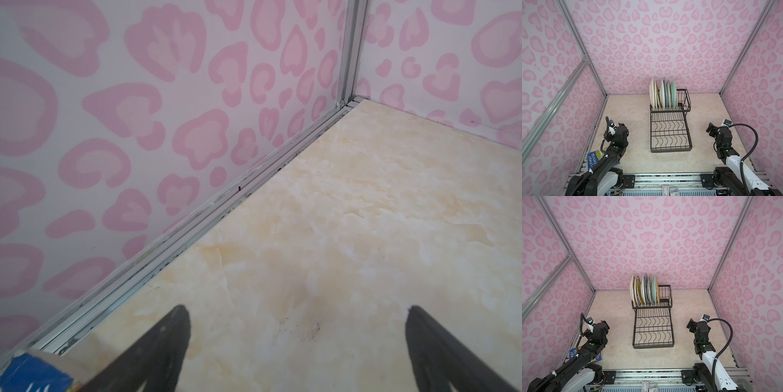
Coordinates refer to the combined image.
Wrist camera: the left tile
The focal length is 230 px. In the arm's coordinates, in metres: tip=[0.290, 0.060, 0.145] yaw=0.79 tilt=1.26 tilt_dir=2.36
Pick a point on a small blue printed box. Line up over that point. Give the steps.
Small blue printed box: at (29, 373)
Spot straight below the gripper: (291, 378)
Error right in the picture ≈ -0.190 m
Error up in the picture ≈ -0.001 m
Picture right, in the arm's axes = (cos(yaw), sin(yaw)) = (cos(0.79), sin(0.79)) = (0.704, 0.710)
Picture up, in the arm's axes = (-sin(yaw), cos(yaw)) = (-0.710, 0.704)
Move = error right × picture right + error up × picture up = -0.190 × (0.704, 0.710) + (-0.001) × (-0.710, 0.704) = (-0.133, -0.136) m
Goal = tip + move = (0.290, 0.060) + (-0.133, -0.136) = (0.157, -0.076) m
Length of the move = √((-0.133)² + (-0.136)²) = 0.190 m
Lined up to begin with (within 0.02 m)? 0.190 ≥ 0.02, so no
